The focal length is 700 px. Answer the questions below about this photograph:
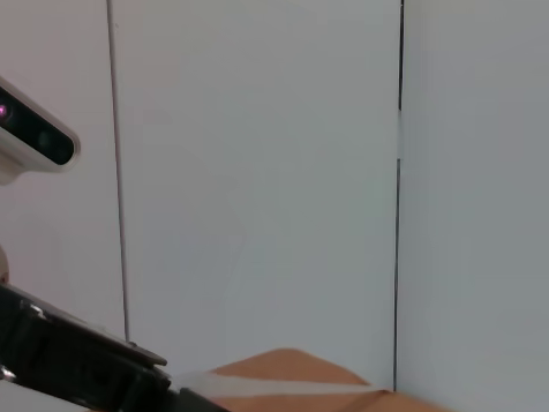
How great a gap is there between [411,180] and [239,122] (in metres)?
0.269

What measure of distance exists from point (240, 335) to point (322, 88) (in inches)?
12.55

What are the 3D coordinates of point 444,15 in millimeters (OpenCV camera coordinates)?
(208, -233, 868)

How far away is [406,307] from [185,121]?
42.1 centimetres

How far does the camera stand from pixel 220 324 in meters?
0.833

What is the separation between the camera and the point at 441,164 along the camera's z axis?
0.891 meters

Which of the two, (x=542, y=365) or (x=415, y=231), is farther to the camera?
(x=415, y=231)

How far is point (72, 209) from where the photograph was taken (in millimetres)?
716

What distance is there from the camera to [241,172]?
818mm

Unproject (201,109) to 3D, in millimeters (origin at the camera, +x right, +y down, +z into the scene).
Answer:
(-81, -108, 777)

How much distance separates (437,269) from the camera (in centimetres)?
91.1

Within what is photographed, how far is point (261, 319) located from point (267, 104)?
0.863 ft

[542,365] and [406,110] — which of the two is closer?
[542,365]

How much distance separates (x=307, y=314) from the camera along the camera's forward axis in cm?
90.1

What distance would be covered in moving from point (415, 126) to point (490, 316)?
0.861 feet

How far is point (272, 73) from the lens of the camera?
2.687ft

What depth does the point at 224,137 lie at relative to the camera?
2.617 ft

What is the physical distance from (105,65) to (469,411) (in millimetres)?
603

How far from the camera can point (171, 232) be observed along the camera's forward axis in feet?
2.562

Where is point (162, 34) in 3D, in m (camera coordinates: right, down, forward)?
(-0.118, -0.181, 0.737)
